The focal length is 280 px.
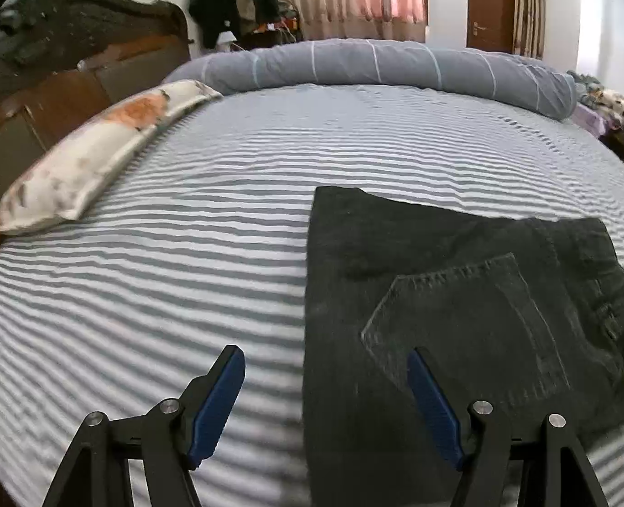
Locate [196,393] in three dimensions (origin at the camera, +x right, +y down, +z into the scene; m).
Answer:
(-0.037, 0.044, 0.076)

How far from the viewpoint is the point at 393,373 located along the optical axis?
5.43 inches

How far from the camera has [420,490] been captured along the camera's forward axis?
0.087 m

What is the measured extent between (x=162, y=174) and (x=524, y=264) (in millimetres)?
480

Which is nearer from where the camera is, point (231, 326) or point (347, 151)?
point (231, 326)

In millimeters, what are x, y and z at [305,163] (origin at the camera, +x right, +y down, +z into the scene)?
(-9, -116, 348)

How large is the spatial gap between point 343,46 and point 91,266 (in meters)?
0.912

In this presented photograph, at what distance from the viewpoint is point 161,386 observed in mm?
156

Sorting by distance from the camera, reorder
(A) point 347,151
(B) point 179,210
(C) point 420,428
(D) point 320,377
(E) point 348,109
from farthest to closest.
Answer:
(E) point 348,109, (A) point 347,151, (B) point 179,210, (D) point 320,377, (C) point 420,428

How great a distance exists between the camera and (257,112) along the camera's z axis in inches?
21.83

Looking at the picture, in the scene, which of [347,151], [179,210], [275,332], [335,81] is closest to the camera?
[275,332]

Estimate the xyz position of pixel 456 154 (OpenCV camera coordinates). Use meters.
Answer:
(0.209, -0.148, 0.354)

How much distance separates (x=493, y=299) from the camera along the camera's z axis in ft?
0.562

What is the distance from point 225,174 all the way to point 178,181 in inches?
2.95

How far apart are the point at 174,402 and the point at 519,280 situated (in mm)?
238

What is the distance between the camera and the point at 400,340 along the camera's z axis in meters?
0.155

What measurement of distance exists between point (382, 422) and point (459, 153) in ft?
1.257

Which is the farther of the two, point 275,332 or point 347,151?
point 347,151

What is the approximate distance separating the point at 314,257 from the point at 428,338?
0.096 meters

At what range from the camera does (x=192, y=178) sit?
354mm

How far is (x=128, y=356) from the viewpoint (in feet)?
0.566

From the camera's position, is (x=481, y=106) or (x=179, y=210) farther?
(x=481, y=106)

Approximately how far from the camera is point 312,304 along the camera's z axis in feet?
0.569
